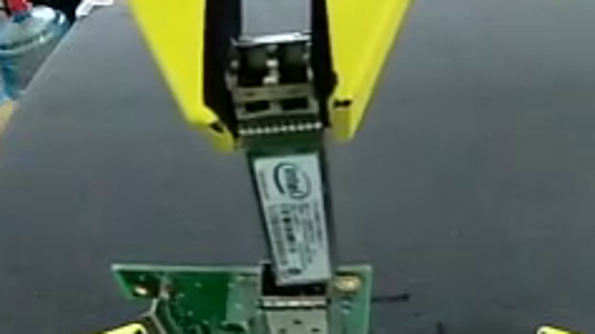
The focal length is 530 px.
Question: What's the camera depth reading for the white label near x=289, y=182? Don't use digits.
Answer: Four inches

